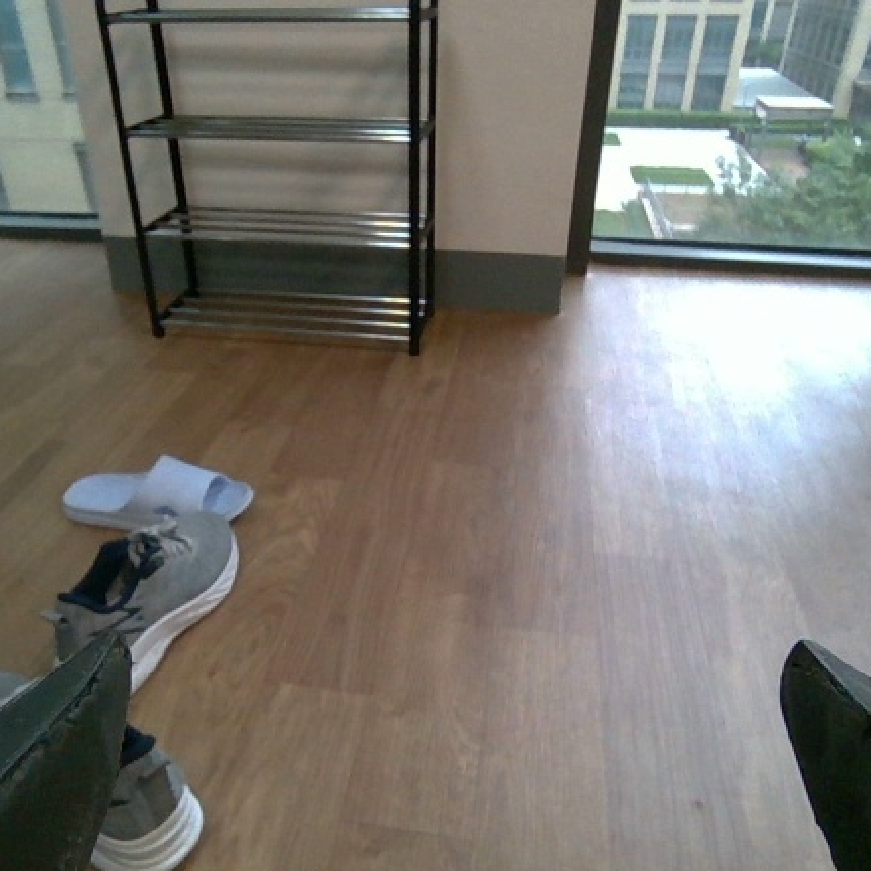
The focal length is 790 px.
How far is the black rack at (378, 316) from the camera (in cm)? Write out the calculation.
Physical span ≈ 59.3 cm
Edge pixels: (127, 176), (435, 176)
Apparent span = 435 - 127 = 308 px
Depth = focal length * physical span / apparent span = 790 * 59.3 / 308 = 152.1 cm
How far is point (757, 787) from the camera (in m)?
0.662
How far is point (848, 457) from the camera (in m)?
1.124
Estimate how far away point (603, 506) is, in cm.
101.5
